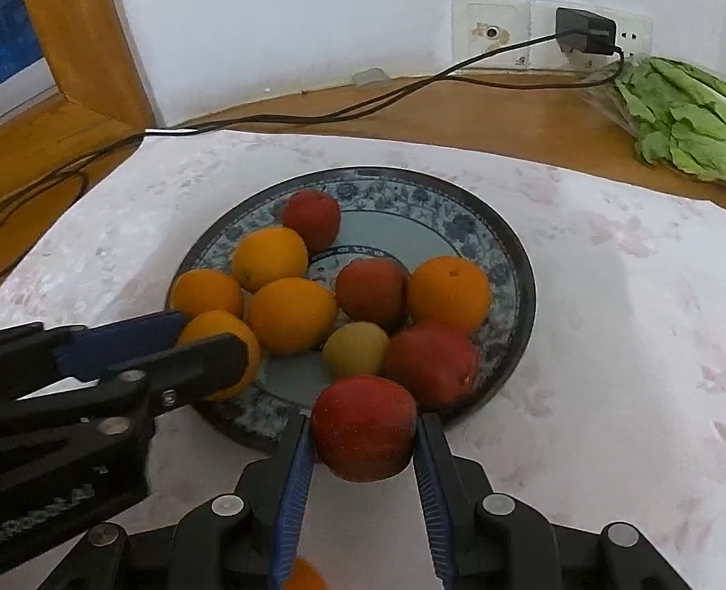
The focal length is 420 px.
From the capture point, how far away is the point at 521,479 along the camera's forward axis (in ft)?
0.455

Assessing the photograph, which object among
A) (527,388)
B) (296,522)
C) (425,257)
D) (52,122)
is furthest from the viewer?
(52,122)

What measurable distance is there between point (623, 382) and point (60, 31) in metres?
0.540

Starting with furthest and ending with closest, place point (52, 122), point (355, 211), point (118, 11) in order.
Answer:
point (52, 122) > point (118, 11) > point (355, 211)

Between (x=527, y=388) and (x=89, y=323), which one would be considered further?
(x=89, y=323)

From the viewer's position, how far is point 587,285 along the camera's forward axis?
0.644 ft

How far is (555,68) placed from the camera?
39.8 centimetres

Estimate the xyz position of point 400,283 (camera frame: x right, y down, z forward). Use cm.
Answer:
(1.5, -0.5, 17.1)

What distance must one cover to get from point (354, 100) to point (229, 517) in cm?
38.4

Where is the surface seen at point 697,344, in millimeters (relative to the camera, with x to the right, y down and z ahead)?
(169, 22, 161)

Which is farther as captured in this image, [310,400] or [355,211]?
[355,211]

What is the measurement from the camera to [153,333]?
150 millimetres

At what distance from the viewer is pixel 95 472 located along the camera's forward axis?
0.064 m

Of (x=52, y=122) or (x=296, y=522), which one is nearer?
(x=296, y=522)

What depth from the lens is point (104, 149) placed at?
0.389m

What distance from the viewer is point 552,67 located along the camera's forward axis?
398 mm

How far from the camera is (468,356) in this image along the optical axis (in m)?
0.142

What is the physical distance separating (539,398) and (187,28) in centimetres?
43.9

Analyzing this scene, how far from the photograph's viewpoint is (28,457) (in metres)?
0.061

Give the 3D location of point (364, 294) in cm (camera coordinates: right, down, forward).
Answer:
(0.1, 0.0, 16.9)

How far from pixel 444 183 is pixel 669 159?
0.224 m

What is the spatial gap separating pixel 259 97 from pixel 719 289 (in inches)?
17.54

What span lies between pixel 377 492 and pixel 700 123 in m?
0.370
